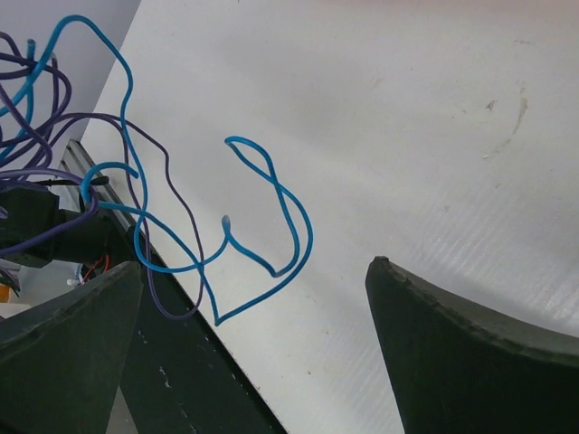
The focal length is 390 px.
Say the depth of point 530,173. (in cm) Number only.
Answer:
20
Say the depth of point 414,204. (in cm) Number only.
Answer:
24
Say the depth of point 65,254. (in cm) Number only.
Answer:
45
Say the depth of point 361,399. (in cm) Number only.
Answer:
23
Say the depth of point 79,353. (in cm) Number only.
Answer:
9
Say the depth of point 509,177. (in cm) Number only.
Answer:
21
